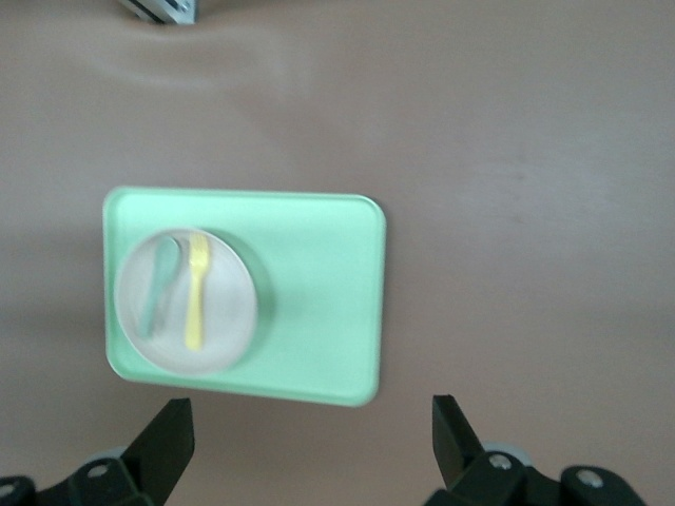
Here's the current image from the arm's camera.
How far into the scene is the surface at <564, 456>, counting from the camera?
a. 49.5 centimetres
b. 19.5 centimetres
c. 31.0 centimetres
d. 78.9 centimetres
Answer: a. 49.5 centimetres
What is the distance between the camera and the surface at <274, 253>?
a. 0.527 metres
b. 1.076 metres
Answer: a. 0.527 metres
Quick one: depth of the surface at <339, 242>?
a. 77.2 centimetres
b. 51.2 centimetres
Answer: b. 51.2 centimetres
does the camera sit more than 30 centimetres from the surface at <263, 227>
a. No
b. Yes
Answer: b. Yes
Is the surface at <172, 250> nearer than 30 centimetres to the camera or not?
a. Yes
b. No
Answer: b. No
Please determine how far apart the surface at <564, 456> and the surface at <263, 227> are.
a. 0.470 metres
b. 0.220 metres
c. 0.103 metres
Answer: a. 0.470 metres
